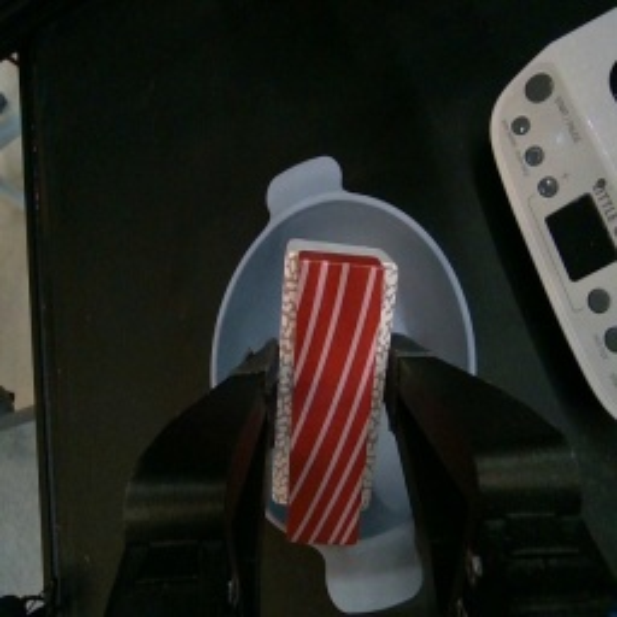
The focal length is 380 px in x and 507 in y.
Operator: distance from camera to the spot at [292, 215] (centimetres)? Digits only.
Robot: 19.3
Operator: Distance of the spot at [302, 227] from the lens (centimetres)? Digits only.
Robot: 19.9
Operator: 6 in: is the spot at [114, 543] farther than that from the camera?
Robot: yes
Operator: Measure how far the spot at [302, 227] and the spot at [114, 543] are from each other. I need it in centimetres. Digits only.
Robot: 19.2
